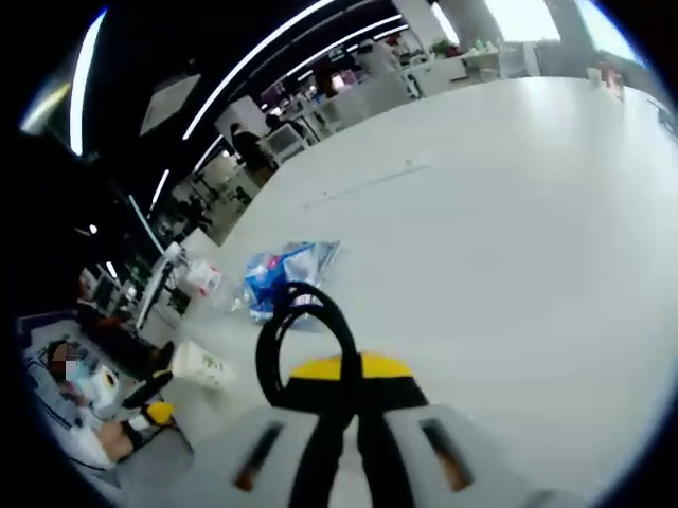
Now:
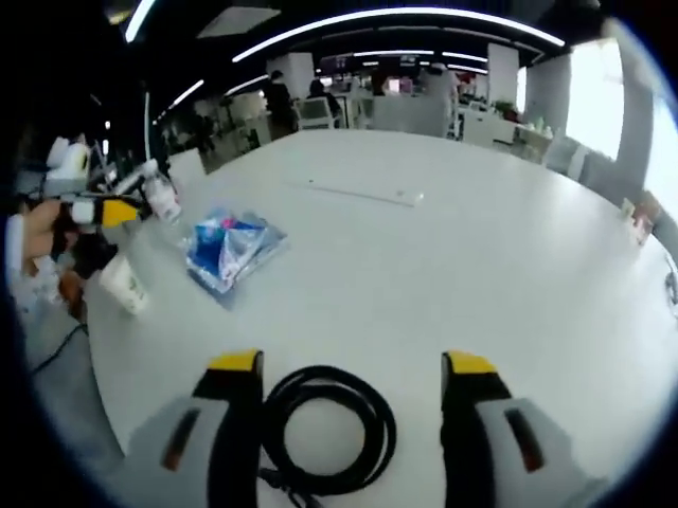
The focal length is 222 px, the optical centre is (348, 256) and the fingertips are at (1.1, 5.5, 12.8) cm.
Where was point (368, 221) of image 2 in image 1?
[398, 197]
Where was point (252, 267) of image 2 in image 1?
[321, 283]
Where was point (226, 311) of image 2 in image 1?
[315, 335]
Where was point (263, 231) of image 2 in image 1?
[315, 247]
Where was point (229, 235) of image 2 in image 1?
[287, 264]
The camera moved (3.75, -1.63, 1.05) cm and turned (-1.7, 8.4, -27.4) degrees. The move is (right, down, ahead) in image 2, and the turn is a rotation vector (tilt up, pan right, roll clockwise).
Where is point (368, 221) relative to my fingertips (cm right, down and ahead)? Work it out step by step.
Match in image 1: (398, 197)
Lens distortion: too large to triangulate
Estimated depth ≈ 33.7 cm
Right of the camera ≈ 2.9 cm
Down from the camera ≈ -5.4 cm
From the fingertips = (right, down, depth) - fingertips = (2.9, -5.4, 33.7) - (1.1, 5.5, 12.8) = (1.8, -10.9, 20.9) cm
Between the fingers? no
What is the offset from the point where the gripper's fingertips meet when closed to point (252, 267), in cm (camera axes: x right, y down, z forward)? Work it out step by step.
Match in image 1: (321, 283)
Lens distortion: too large to triangulate
Estimated depth ≈ 26.4 cm
Right of the camera ≈ -12.3 cm
Down from the camera ≈ 1.3 cm
From the fingertips = (right, down, depth) - fingertips = (-12.3, 1.3, 26.4) - (1.1, 5.5, 12.8) = (-13.4, -4.2, 13.6) cm
Between the fingers? no
